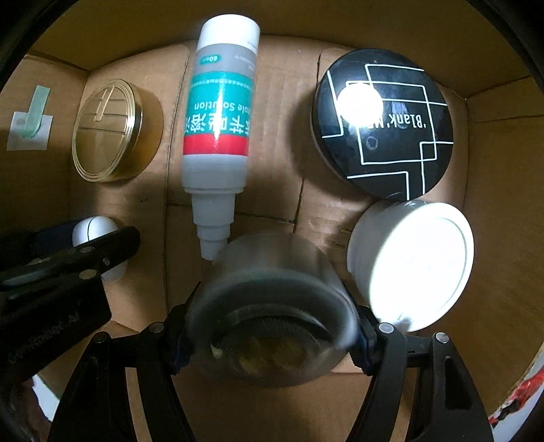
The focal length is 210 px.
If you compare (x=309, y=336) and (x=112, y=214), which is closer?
(x=309, y=336)

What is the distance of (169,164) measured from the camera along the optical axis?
0.370ft

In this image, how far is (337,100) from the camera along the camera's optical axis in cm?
6.7

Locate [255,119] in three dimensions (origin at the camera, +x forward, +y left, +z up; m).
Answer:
(0.103, 0.008, 0.060)

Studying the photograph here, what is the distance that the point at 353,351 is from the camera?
7.5 cm

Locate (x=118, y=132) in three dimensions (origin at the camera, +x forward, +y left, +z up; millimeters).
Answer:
(82, 82, 53)

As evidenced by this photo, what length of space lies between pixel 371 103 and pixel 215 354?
119 mm

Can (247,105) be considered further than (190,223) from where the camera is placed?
No

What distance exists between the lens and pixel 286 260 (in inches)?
3.06

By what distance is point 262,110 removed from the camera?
101 mm

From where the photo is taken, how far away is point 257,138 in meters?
0.11

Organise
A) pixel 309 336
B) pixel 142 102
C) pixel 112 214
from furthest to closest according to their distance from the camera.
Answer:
pixel 112 214 → pixel 142 102 → pixel 309 336

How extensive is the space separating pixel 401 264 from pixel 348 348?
4.2cm

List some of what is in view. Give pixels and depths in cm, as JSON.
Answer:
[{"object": "white jar", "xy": [415, 262], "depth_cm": 7.7}]

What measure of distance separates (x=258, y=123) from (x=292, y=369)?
120mm

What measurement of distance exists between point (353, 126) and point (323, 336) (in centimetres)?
8.0

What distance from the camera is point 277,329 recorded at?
0.07 meters

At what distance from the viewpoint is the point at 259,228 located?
0.12 meters
